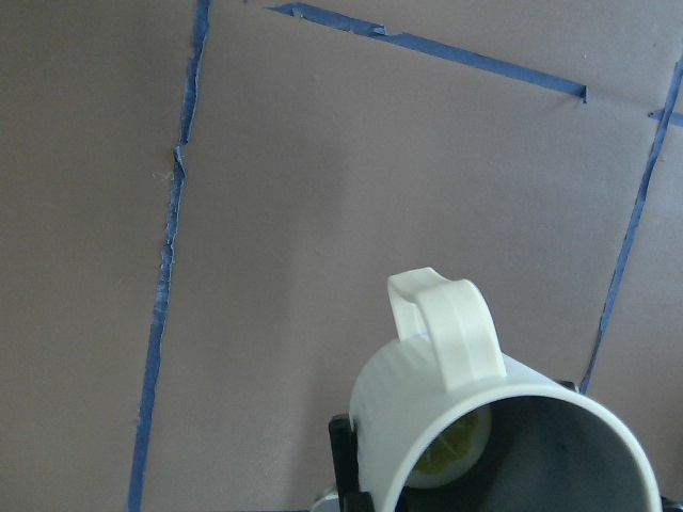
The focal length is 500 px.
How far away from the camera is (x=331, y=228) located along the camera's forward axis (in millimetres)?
378

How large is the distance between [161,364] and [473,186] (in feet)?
0.911

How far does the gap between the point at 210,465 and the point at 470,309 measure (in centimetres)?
30.7

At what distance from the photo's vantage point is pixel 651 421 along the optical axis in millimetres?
518

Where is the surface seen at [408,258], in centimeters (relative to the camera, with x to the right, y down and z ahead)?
(5.3, 0.0, 40.0)

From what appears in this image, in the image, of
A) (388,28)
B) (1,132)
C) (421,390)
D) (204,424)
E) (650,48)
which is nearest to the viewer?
(421,390)

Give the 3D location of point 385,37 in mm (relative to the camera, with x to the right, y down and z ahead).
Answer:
(31, -159, 356)

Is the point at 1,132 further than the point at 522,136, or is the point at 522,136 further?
the point at 522,136

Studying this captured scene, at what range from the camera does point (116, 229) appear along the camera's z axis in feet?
1.108

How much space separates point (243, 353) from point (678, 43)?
0.447 m

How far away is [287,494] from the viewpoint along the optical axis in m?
0.421

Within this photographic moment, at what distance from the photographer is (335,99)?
0.357 metres

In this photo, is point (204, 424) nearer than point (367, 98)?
No

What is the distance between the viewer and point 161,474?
386 mm

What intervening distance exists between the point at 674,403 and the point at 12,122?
0.643m

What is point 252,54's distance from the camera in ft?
1.100

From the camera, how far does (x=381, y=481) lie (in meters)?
0.162

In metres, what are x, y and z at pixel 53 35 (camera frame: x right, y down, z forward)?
(-0.177, -0.137, 0.303)

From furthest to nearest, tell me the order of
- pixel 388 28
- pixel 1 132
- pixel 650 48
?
pixel 650 48 → pixel 388 28 → pixel 1 132

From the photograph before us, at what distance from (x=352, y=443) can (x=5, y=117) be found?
0.288 metres

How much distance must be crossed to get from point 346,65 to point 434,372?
0.252 m

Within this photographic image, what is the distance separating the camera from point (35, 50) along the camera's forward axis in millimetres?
302

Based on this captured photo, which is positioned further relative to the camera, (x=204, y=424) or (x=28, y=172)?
(x=204, y=424)
